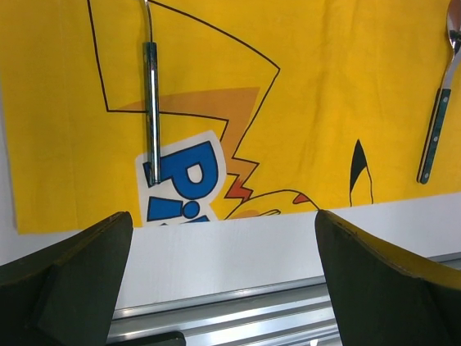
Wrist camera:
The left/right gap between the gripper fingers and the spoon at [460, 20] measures 26.1 cm to the right.
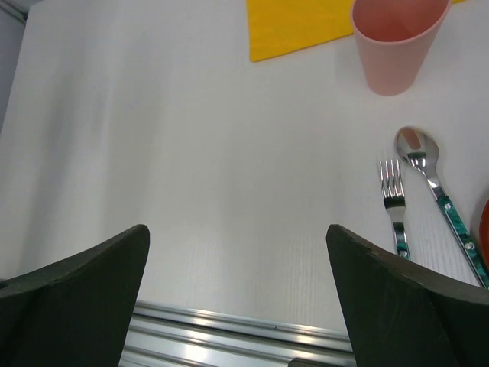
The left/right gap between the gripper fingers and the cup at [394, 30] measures 18.1 cm to the right.
